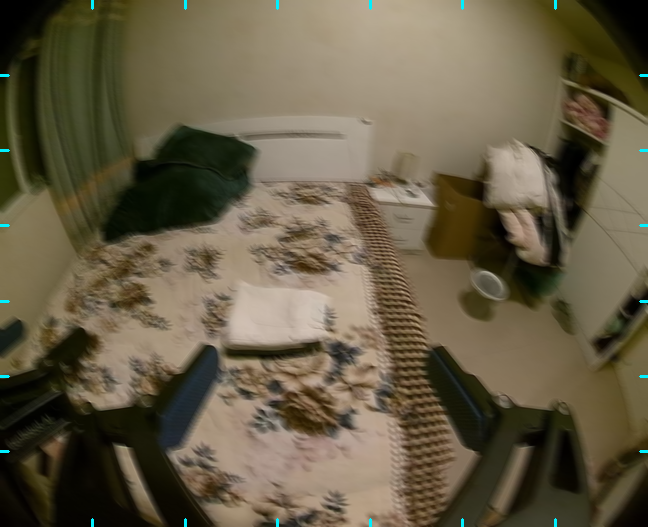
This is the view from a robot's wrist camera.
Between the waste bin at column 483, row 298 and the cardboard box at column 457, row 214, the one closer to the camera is the waste bin.
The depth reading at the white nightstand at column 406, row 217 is 1.6 m.
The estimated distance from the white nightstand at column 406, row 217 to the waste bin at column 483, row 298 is 0.7 m.
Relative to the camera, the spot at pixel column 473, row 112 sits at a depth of 1.3 m.
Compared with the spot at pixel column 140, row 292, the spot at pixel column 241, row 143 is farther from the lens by 0.6 m.
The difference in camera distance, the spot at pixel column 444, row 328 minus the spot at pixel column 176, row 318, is 0.6 m.
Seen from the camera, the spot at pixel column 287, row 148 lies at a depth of 1.5 m.
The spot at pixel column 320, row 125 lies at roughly 1.4 m from the camera.
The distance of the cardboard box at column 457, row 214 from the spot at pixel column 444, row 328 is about 0.8 m.
